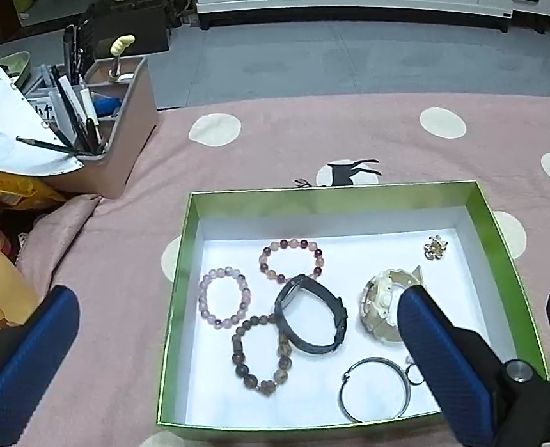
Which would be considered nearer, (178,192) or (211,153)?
(178,192)

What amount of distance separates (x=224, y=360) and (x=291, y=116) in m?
0.343

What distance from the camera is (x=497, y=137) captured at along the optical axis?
1.636 ft

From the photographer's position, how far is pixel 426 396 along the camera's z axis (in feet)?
0.958

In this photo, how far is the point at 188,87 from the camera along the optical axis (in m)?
1.408

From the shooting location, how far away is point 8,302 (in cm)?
30.4

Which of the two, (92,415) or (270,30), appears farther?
(270,30)

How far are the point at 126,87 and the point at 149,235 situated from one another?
0.629ft

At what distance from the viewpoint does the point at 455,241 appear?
38.9 centimetres

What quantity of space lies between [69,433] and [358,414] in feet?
0.792

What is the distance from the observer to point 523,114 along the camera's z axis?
532 mm

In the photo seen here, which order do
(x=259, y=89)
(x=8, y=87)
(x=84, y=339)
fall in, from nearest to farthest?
1. (x=84, y=339)
2. (x=8, y=87)
3. (x=259, y=89)

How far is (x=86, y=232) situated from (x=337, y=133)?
1.106 feet

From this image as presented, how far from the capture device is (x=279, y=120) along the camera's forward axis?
0.526 meters

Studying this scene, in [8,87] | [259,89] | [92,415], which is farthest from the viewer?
[259,89]

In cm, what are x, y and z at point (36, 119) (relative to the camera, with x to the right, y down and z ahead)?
(-28.3, -11.8, 39.3)

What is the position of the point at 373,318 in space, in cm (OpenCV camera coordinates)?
(8.2, 8.0, 31.4)

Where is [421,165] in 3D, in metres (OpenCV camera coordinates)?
(0.184, -0.069, 0.466)

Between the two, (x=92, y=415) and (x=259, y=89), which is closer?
(x=92, y=415)

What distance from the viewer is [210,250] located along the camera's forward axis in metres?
0.392

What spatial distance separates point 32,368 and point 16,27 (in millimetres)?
2948

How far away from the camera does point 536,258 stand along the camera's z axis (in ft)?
1.216

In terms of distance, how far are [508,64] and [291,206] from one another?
1.758m
